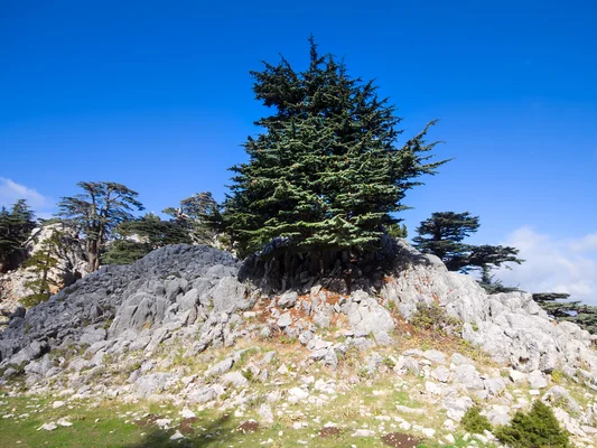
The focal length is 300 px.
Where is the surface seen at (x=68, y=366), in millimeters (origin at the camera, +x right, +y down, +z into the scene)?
(-12026, 7492, 16499)

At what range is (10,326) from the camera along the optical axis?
20.4m

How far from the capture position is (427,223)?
3332cm

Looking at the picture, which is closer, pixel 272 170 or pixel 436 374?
pixel 436 374

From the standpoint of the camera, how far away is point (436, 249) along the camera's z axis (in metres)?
31.4

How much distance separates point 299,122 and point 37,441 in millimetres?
18509

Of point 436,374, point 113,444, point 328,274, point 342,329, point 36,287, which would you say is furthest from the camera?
point 36,287

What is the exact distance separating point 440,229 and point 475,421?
85.4 feet

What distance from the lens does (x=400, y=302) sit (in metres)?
17.2

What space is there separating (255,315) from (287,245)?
492cm

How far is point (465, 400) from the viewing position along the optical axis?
10685mm

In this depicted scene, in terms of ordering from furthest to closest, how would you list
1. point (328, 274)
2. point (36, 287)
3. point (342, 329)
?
point (36, 287) > point (328, 274) > point (342, 329)

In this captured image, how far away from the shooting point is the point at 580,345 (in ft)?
45.7

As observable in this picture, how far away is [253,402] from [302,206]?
898cm

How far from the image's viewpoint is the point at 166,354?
16.0 metres

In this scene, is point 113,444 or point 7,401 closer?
point 113,444

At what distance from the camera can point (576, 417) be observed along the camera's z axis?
10117 mm

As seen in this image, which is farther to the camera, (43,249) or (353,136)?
(43,249)

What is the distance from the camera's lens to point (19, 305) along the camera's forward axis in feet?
121

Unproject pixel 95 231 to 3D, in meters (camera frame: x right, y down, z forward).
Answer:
(-28.19, 0.98, 43.65)

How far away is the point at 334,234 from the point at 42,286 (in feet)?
123

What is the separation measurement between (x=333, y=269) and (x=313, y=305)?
2.84 m

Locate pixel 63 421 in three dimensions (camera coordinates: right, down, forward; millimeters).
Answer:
(-8348, 7030, 11189)
